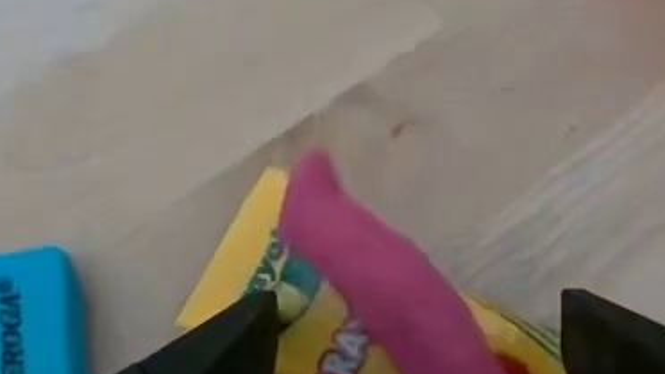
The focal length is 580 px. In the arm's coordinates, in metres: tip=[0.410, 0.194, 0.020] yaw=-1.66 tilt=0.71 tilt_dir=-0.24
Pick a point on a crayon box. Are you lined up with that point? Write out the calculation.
Crayon box: at (320, 349)
Where the gripper would land if it went straight down: (415, 309)
Error right in the image ≈ -0.017 m
Error up in the image ≈ -0.008 m
Image right, in the arm's axes = (cos(yaw), sin(yaw)) = (cos(-1.66), sin(-1.66)) = (-0.089, -0.996)
Image up, in the arm's axes = (-sin(yaw), cos(yaw)) = (0.996, -0.089)
Move = error right × image right + error up × image up = -0.017 × (-0.089, -0.996) + (-0.008) × (0.996, -0.089) = (-0.006, 0.018) m
New position = tip + move = (0.410, 0.194) + (-0.006, 0.018) = (0.404, 0.212) m
Length of the move = √((-0.006)² + 0.018²) = 0.019 m
Lined up (within 0.02 m)? 0.019 < 0.02, so yes
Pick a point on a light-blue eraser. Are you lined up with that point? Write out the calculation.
Light-blue eraser: at (13, 335)
Where the gripper would land if it went straight down: (415, 309)
Error right in the image ≈ -0.076 m
Error up in the image ≈ -0.005 m
Image right, in the arm's axes = (cos(yaw), sin(yaw)) = (cos(-1.66), sin(-1.66)) = (-0.089, -0.996)
Image up, in the arm's axes = (-sin(yaw), cos(yaw)) = (0.996, -0.089)
Move = error right × image right + error up × image up = -0.076 × (-0.089, -0.996) + (-0.005) × (0.996, -0.089) = (0.002, 0.076) m
New position = tip + move = (0.410, 0.194) + (0.002, 0.076) = (0.412, 0.270) m
Length of the move = √(0.002² + 0.076²) = 0.076 m
Lined up (within 0.02 m)? 0.076 ≥ 0.02, so no
